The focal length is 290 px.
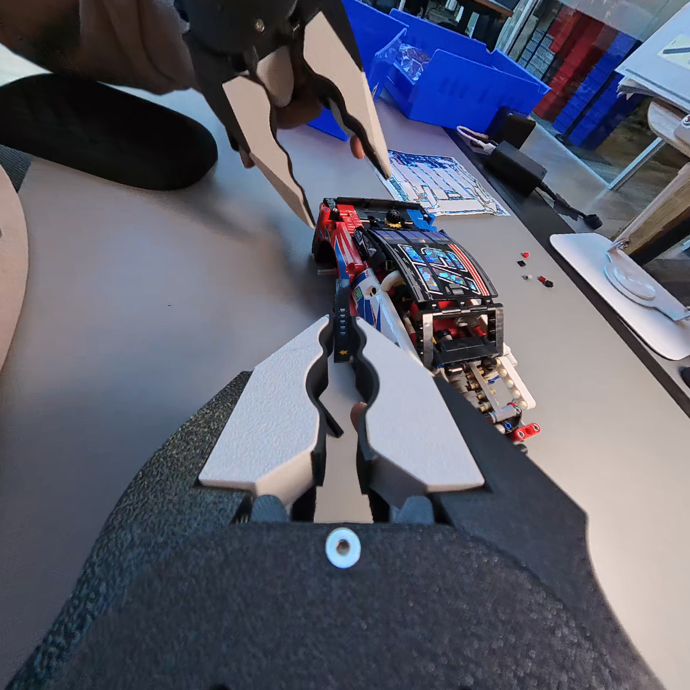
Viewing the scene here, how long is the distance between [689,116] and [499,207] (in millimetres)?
195

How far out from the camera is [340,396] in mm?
209

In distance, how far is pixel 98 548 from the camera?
0.440 feet

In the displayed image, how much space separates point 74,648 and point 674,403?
472 mm

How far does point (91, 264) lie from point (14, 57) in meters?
0.322

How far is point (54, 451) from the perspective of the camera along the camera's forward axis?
0.488 feet

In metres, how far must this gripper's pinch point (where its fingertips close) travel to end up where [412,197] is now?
0.308

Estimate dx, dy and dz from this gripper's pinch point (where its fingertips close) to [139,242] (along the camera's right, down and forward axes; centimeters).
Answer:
(-16.5, -6.8, 8.0)

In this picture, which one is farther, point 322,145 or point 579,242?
point 579,242

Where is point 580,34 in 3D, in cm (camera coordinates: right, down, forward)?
(285.7, -375.8, 350.6)

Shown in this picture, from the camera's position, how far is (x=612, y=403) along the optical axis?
282 millimetres

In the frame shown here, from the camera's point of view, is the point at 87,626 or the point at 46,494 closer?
the point at 87,626

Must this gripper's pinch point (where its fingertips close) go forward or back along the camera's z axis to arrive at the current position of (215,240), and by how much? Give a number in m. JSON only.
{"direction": "forward", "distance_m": 0.104}

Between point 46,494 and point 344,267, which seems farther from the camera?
point 344,267

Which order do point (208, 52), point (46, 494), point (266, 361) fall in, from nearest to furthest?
point (266, 361) < point (46, 494) < point (208, 52)

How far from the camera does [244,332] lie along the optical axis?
8.48 inches

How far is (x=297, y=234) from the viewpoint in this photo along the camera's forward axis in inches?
11.44

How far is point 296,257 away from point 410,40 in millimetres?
672

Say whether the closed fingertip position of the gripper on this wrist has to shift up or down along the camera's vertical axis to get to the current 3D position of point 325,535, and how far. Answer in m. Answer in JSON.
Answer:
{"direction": "down", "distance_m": 0.048}

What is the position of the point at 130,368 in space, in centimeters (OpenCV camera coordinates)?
(-13.3, 1.5, 18.0)

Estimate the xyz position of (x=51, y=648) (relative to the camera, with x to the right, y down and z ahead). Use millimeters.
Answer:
(-42, 44, 42)

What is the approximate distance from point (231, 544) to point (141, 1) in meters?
0.368

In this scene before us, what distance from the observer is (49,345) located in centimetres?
17.4

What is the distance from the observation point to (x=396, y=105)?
581mm

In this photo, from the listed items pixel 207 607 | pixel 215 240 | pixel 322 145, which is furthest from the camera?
pixel 322 145

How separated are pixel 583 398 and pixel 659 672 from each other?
18.0 centimetres

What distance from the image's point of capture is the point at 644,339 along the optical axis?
1.166 ft
